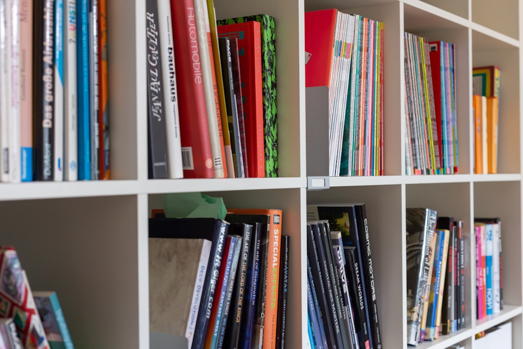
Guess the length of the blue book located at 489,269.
24 cm
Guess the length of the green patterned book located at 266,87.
31 cm
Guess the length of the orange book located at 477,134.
21 cm
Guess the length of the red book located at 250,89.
29 cm
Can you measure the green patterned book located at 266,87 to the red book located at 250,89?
5 cm
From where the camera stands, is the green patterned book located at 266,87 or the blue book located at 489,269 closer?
the green patterned book
